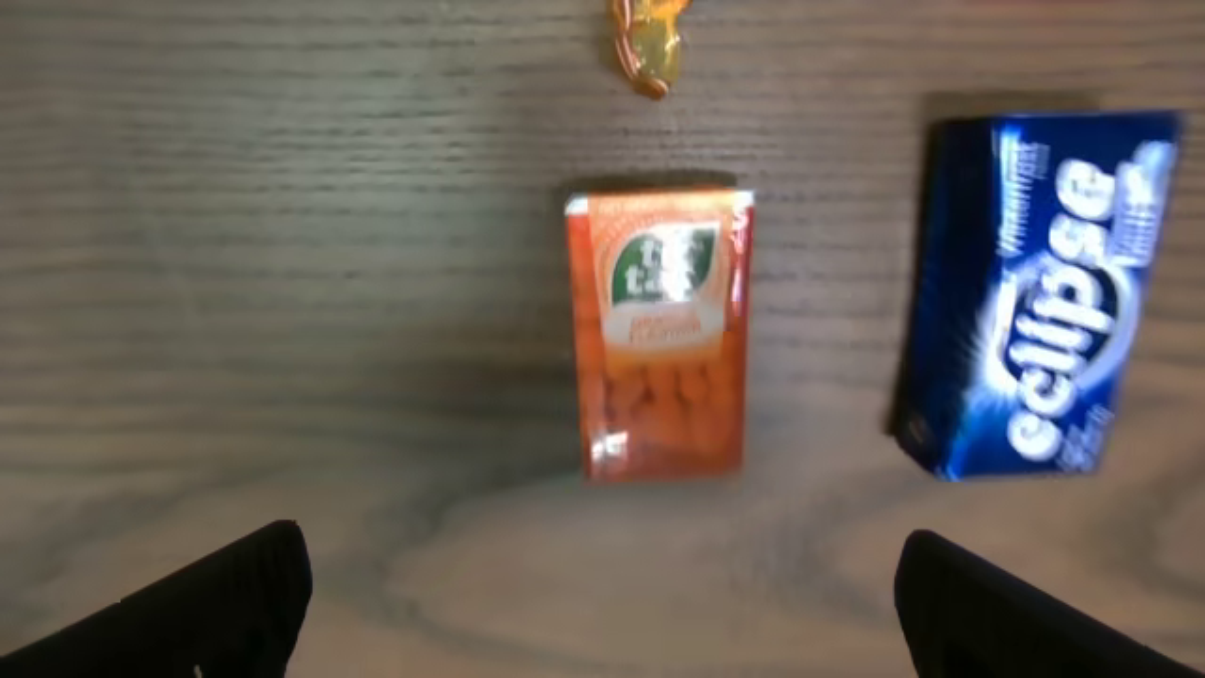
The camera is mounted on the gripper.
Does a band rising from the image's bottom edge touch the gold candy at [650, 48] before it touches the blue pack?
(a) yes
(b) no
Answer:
(b) no
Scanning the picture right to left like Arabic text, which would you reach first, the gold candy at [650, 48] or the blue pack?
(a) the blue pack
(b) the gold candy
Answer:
(a) the blue pack
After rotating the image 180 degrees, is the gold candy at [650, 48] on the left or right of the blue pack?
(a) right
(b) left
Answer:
(a) right
